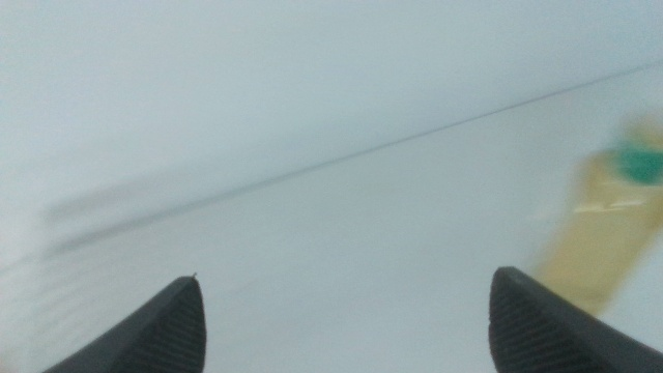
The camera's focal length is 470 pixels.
Along the tool axis, the yellow-liquid bottle at (608, 232) sits beyond the tool tip by 181 mm.
Relative to the gripper, the yellow-liquid bottle at (608, 232) is on the right.
